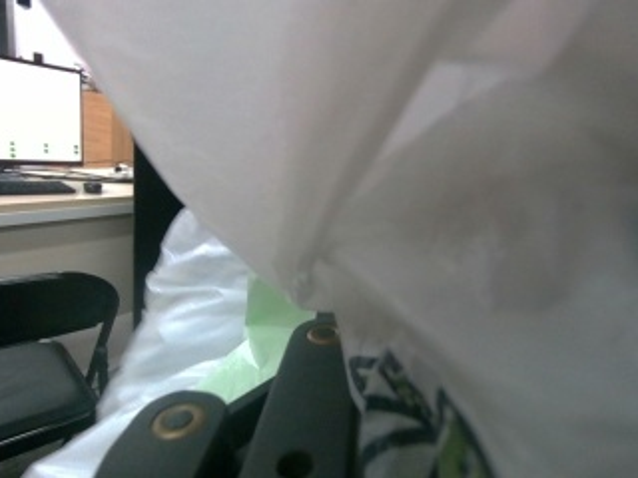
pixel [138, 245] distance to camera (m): 1.5
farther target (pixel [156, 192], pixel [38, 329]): pixel [156, 192]
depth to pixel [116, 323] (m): 1.7
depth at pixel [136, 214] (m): 1.5
